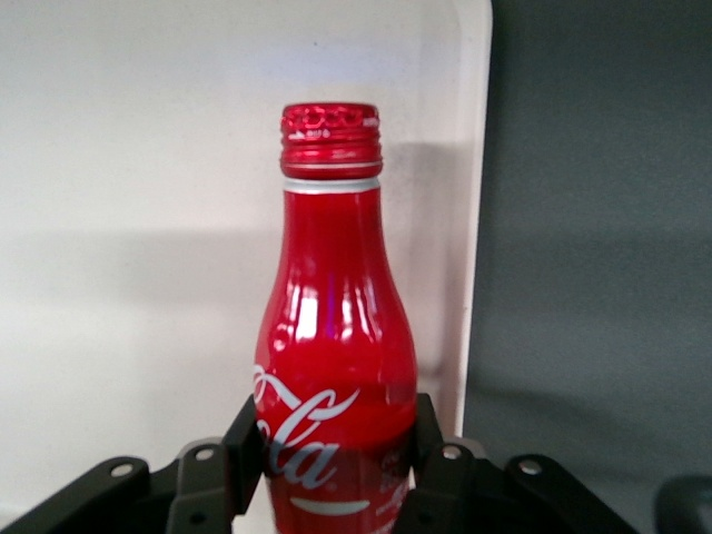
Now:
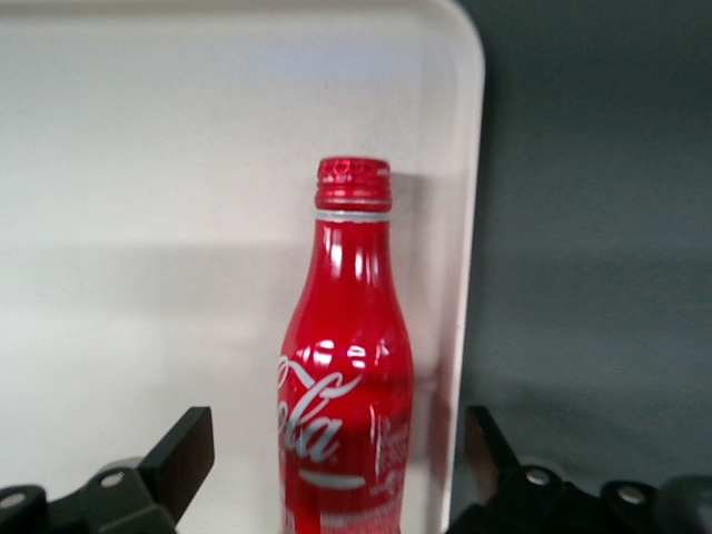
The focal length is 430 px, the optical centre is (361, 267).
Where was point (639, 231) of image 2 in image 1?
[668, 200]
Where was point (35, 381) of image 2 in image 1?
[15, 374]
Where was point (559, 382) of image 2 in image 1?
[576, 368]
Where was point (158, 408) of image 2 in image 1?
[145, 402]
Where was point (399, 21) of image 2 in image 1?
out of view
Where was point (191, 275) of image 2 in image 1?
[174, 258]
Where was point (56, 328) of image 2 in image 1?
[34, 318]
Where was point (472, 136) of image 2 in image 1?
[478, 96]
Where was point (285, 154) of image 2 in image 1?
[271, 122]
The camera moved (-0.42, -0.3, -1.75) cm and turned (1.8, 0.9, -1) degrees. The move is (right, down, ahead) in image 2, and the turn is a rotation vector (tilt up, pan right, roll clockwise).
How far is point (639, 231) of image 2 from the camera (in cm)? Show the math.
In image 1: (668, 200)
Lens distortion: small
Corrected for the turn = (668, 200) rotated by (-1.8, -0.9, 1) degrees = (658, 220)
Shift in x = 658 - 639 = 19 px
Pixels from centre = 658 - 361 = 297 px
Depth = (focal length · move right - pixels from centre · move ahead) / shift = (430 · (-0.42) - 297 · (-1.75)) / 19 = (-180.6 - (-519.75)) / 19 = 339.15 / 19 = 17.8 cm
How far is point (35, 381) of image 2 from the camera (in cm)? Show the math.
In image 1: (15, 374)
Lens distortion: small
Corrected for the turn = (15, 374) rotated by (-1.8, -0.9, 1) degrees = (-1, 384)
Shift in x = -1 - 35 = -36 px
Pixels from centre = -1 - 361 = -362 px
Depth = (focal length · move right - pixels from centre · move ahead) / shift = (430 · (-0.42) - (-362) · (-1.75)) / (-36) = (-180.6 - 633.5) / (-36) = -814.1 / (-36) = 22.6 cm
